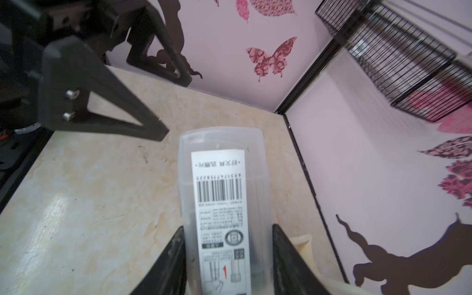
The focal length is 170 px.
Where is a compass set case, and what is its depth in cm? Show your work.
Location: (221, 178)
Endpoints: (181, 213), (271, 209)
Size in the image = sqrt((271 - 181)^2 + (213 - 209)^2) = 90 px
True size ≈ 4.3 cm
Distance from the camera = focal length * true size / size in the image = 170 * 4.3 / 90 = 8.1 cm
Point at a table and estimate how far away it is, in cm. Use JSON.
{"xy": [58, 209], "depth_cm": 28.7}
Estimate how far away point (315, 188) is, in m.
0.59
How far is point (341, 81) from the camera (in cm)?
56.3
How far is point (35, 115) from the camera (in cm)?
11.1
